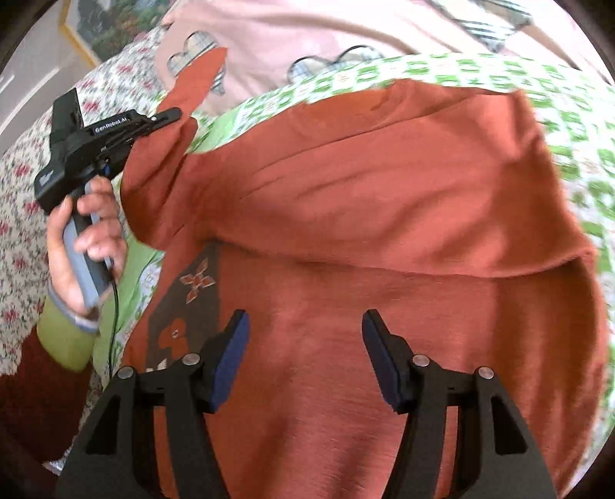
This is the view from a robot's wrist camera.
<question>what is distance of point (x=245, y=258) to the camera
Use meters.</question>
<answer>Around 0.222 meters.</answer>
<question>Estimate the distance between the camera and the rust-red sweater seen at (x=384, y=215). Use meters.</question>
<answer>Around 0.185 meters.</answer>
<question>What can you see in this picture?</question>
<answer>Rust-red garment, patterned bedding, pink fabric, a hand, grippers</answer>
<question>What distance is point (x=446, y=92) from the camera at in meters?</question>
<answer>Around 0.190 meters.</answer>
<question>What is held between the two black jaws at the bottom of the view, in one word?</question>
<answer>Nothing</answer>
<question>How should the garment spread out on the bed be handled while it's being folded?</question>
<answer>Grip it lightly by the edges and move it slowly so the fabric doesn't stretch or bunch up.</answer>
